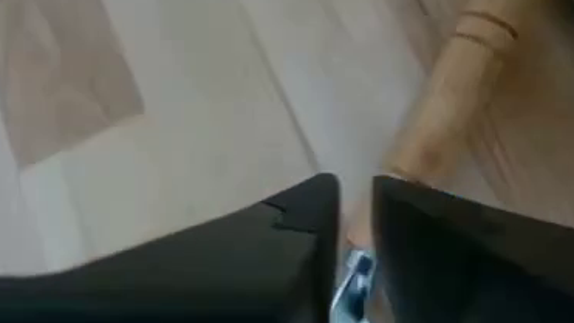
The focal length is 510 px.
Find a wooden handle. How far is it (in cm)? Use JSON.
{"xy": [433, 136], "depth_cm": 14.8}
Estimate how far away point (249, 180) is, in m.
0.159
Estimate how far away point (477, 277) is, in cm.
5.5
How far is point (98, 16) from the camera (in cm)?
17.6
